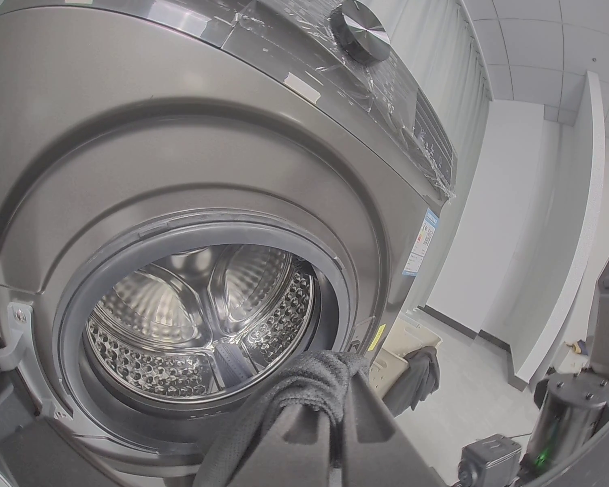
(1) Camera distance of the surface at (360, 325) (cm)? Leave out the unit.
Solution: 30.7
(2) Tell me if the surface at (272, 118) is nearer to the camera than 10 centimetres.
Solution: No
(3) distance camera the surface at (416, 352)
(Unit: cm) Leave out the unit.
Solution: 63.8
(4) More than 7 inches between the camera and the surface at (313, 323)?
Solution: Yes
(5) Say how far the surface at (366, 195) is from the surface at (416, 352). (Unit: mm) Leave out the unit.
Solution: 705
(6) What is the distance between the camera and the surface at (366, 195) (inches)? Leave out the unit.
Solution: 8.3
